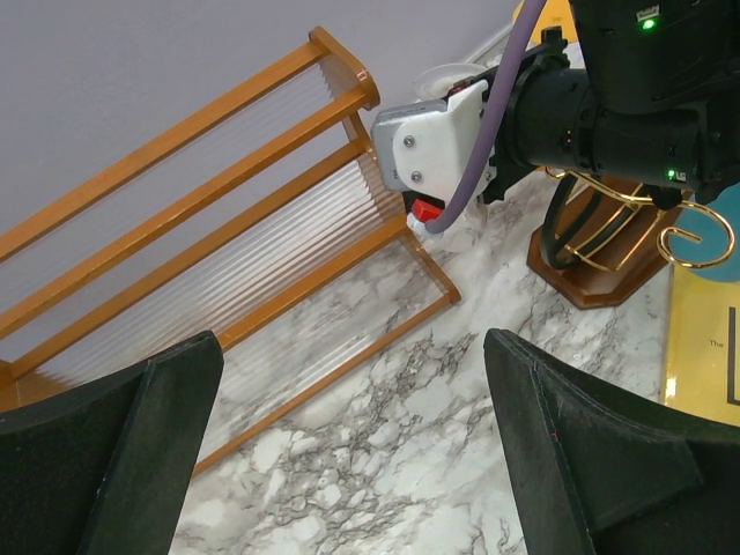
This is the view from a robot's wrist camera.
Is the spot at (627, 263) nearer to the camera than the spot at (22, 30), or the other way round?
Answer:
the spot at (22, 30)
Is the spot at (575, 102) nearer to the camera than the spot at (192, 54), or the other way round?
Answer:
the spot at (575, 102)
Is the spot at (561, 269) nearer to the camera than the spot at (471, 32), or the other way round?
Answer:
the spot at (561, 269)
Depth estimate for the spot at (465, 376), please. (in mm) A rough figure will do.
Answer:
~544mm
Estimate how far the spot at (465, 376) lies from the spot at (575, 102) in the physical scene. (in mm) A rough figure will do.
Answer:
~368mm
